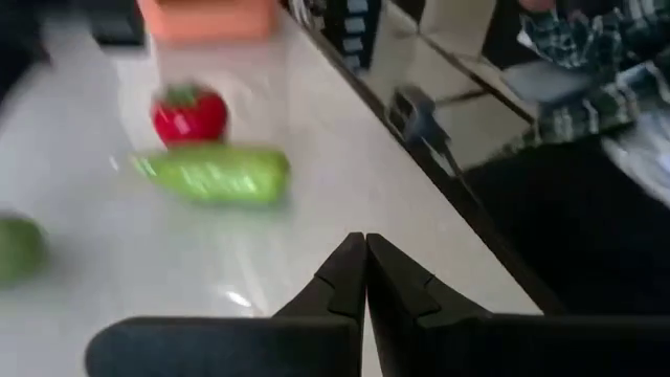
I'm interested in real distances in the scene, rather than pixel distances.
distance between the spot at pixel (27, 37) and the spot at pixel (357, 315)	24 cm
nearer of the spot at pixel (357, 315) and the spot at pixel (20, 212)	The spot at pixel (357, 315)
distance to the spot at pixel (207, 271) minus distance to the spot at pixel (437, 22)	-239 cm
